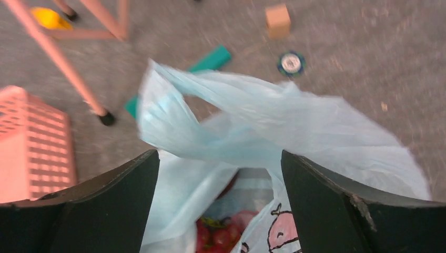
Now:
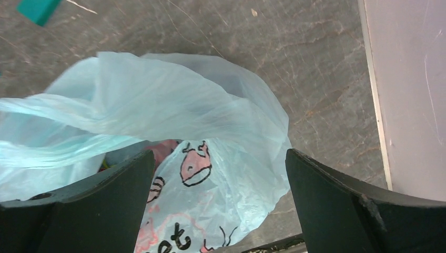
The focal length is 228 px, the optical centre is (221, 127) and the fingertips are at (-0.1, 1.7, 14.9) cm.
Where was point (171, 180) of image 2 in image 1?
[256, 247]
